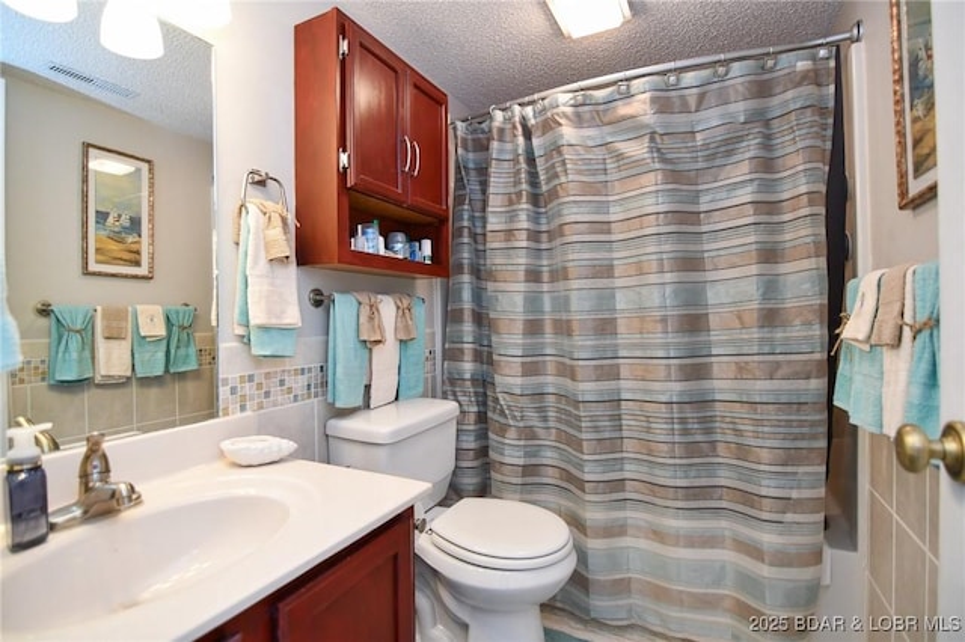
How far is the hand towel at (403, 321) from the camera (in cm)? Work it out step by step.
Edge pixels: (401, 294), (406, 341)
Actual size ≈ 17.7 cm
Apparent size = √((406 − 401)² + (341 − 294)²) = 47 px
Focal length ≈ 420 px
Depth = focal length × actual size ÷ apparent size = 420 × 17.7 ÷ 47 = 158.2 cm
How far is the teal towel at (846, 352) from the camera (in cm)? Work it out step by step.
Edge pixels: (855, 277), (840, 408)
Actual size ≈ 32.9 cm
Apparent size = √((855 − 840)² + (408 − 277)²) = 132 px
Depth = focal length × actual size ÷ apparent size = 420 × 32.9 ÷ 132 = 104.7 cm
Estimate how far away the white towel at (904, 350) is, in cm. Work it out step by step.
Edge pixels: (904, 270), (891, 437)
Actual size ≈ 32.1 cm
Apparent size = √((904 − 891)² + (437 − 270)²) = 168 px
Depth = focal length × actual size ÷ apparent size = 420 × 32.1 ÷ 168 = 80.2 cm
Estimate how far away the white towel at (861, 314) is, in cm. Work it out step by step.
Edge pixels: (877, 269), (860, 349)
Actual size ≈ 17.7 cm
Apparent size = √((877 − 860)² + (349 − 269)²) = 82 px
Depth = focal length × actual size ÷ apparent size = 420 × 17.7 ÷ 82 = 90.7 cm
